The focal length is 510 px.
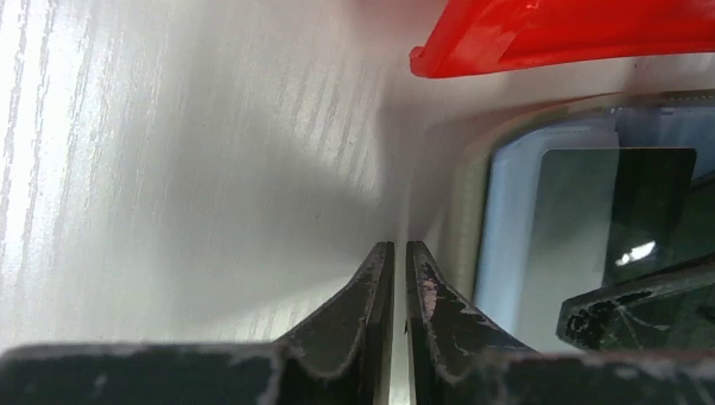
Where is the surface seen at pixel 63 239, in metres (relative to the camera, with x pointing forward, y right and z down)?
(0.121, -0.065, 0.008)

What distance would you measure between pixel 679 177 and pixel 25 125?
0.579 ft

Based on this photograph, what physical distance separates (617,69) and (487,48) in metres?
0.081

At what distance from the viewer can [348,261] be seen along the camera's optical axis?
0.148m

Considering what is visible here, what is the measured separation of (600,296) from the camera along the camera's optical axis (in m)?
0.125

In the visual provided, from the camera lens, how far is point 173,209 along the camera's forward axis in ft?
0.415

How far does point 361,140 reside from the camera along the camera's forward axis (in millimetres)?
137

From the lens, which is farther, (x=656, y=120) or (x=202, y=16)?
(x=656, y=120)

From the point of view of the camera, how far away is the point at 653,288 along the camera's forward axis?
0.115m

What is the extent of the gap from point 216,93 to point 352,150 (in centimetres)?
3.7

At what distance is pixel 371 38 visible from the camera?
5.07 inches

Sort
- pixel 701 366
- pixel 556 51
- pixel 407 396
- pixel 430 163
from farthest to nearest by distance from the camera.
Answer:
pixel 407 396
pixel 430 163
pixel 556 51
pixel 701 366

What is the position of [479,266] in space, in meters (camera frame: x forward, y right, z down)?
(0.154, 0.037, 0.019)

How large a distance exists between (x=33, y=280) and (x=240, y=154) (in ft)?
0.174

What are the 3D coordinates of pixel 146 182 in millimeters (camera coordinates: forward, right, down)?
(122, -48, -5)

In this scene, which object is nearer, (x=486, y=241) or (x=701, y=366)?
(x=701, y=366)

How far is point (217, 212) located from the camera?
5.13 inches

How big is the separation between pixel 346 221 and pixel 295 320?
32mm

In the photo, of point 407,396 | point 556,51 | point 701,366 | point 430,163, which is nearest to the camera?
point 701,366

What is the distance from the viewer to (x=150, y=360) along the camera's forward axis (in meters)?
0.035

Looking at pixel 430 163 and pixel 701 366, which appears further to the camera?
pixel 430 163

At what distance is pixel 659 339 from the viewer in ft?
0.391

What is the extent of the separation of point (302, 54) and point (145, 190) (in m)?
0.049
